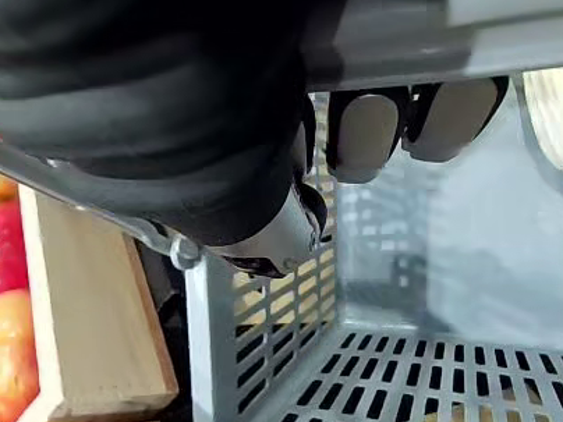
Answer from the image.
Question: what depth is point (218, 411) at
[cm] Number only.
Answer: 21.3

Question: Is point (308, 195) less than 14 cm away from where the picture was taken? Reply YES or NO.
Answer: YES

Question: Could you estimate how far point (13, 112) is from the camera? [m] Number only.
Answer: 0.059

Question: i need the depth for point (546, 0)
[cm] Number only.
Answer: 6.1

